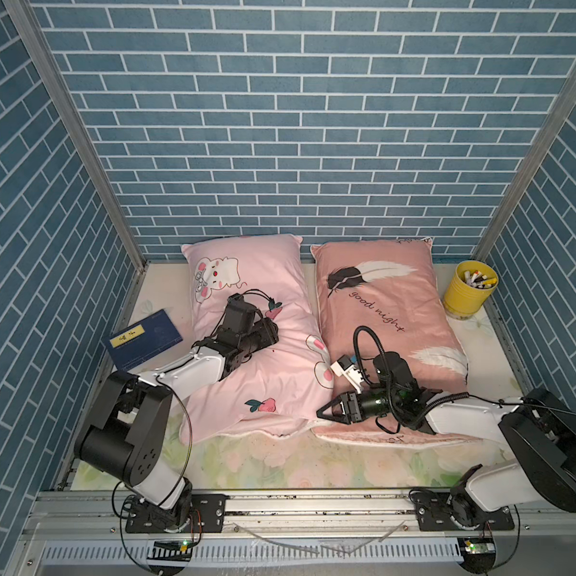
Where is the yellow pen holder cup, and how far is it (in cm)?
(470, 285), 99.4 cm
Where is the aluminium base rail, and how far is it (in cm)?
(412, 529), 74.5 cm
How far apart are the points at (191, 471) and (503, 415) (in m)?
0.658
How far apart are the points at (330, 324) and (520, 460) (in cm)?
57.4
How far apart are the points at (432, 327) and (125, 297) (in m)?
0.977
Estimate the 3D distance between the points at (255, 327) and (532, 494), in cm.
58.9
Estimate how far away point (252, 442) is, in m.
0.851
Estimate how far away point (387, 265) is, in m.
1.115
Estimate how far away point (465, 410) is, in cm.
56.7
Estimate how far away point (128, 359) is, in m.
0.981
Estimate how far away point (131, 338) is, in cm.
102.1
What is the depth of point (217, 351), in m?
0.663
